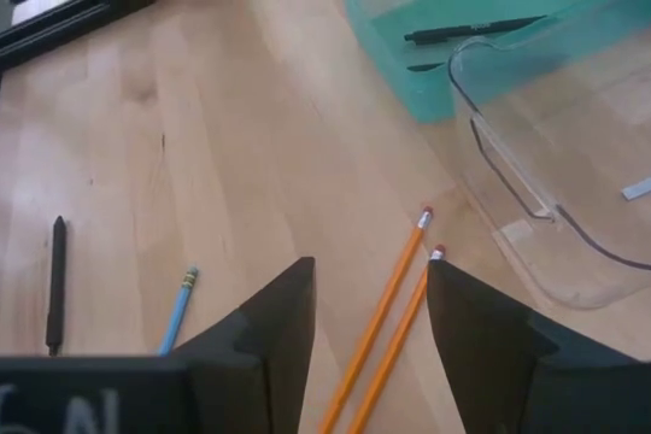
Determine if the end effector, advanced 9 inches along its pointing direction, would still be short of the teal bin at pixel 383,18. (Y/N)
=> Y.
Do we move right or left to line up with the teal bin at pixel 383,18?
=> Right.
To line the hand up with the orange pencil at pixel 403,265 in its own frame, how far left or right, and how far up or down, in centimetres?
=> Right: 3.7 centimetres; down: 7.9 centimetres.
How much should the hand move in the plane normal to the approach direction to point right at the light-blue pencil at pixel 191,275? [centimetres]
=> Left: 13.4 centimetres; down: 10.4 centimetres.
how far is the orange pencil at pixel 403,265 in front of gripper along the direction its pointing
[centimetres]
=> 16.2 centimetres.
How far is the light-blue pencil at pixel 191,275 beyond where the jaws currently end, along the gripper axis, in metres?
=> 0.192 metres.
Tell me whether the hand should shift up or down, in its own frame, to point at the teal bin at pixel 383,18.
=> Up.
